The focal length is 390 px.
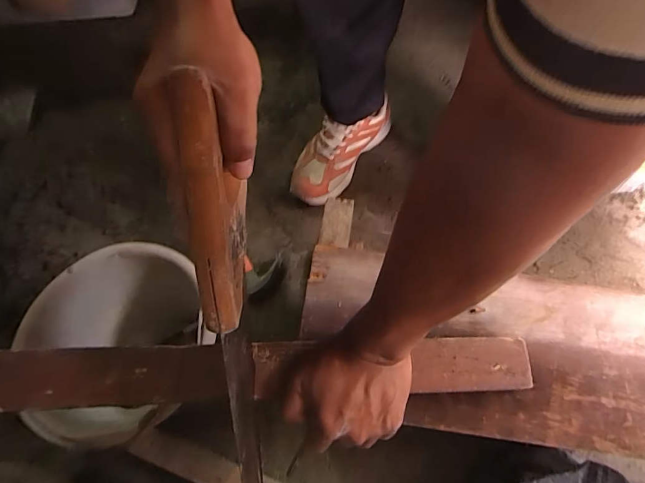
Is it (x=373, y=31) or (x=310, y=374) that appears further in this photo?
(x=373, y=31)

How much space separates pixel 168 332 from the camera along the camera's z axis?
0.666m

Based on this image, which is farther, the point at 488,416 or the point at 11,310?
the point at 11,310

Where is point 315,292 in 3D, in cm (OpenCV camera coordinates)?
(-0.7, 5.8, 44.6)

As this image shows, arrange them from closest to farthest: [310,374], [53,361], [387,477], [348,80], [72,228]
1. [310,374]
2. [53,361]
3. [387,477]
4. [348,80]
5. [72,228]

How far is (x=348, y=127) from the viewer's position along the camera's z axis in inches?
28.15

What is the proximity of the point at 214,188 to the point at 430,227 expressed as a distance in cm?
13.7

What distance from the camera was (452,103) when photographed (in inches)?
7.22

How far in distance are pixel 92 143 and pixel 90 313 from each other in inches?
17.29

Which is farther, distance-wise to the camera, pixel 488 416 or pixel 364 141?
pixel 364 141

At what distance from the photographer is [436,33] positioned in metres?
0.926

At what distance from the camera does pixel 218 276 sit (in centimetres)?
25.5

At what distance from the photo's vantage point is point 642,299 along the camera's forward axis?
0.443 m

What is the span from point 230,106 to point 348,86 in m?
0.434

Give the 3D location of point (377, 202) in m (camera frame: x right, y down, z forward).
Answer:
(0.111, -0.078, 0.769)

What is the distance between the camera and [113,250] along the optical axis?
566 mm

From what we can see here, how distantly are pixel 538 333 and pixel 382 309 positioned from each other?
9.90 inches

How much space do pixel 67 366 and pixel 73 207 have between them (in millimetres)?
429

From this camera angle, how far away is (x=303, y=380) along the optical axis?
0.349 meters

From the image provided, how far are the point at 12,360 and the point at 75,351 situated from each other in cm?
5.8

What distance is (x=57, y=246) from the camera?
696 mm

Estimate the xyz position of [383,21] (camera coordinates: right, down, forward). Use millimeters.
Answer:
(90, -323, 564)

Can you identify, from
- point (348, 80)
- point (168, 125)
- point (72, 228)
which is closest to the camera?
point (168, 125)
